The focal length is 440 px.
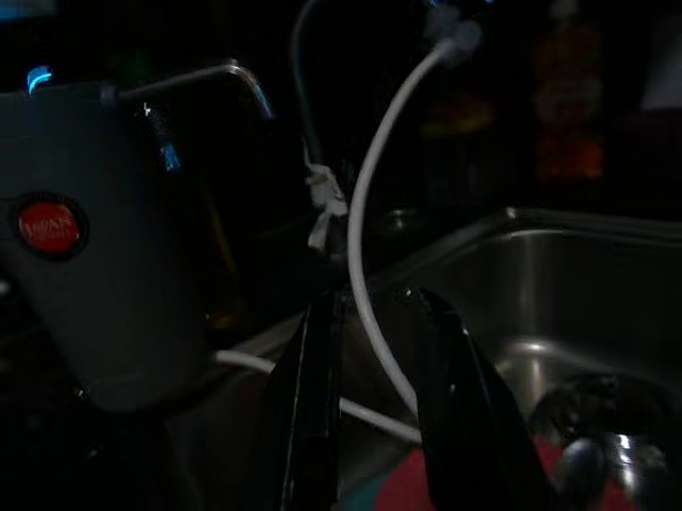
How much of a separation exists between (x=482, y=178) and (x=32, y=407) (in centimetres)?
56.7

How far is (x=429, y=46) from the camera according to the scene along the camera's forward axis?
1.495 feet

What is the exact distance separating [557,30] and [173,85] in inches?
19.40

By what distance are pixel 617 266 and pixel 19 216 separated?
22.72 inches

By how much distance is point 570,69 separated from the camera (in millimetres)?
547

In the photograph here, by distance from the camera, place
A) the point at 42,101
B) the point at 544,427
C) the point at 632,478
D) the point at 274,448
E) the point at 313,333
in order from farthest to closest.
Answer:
the point at 544,427 → the point at 632,478 → the point at 42,101 → the point at 313,333 → the point at 274,448

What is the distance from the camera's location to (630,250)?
0.488 metres

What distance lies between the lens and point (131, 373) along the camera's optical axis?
33.3 centimetres

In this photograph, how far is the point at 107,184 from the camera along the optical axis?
296 mm

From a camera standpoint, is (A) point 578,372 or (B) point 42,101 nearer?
(B) point 42,101

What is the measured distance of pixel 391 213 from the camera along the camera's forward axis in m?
0.598

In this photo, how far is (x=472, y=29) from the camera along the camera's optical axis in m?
0.418

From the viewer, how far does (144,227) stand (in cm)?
32.1

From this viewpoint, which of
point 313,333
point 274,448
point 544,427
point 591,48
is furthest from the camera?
point 591,48

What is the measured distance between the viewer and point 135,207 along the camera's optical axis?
31.4 cm

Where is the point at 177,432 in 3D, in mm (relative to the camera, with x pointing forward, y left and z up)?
(356, 135, -149)

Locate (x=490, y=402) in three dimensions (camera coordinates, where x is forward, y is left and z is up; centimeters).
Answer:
(7.2, -2.5, -2.5)

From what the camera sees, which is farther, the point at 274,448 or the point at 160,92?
the point at 160,92

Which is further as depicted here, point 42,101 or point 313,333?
point 42,101

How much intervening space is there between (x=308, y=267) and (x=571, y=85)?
0.410 metres

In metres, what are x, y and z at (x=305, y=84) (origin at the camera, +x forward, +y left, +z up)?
(0.456, 0.038, 0.176)

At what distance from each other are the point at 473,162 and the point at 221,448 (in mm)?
456

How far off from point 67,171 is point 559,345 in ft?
1.904
